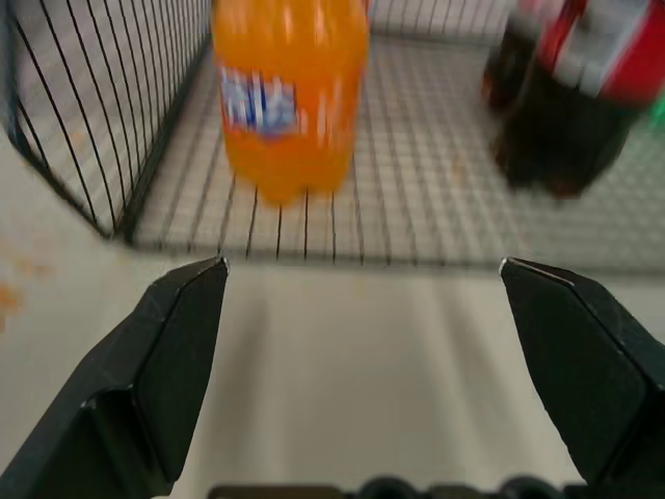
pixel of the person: Not visible.
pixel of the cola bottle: (582, 94)
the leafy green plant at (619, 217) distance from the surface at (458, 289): Not in the image.
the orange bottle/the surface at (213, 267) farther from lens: The orange bottle.
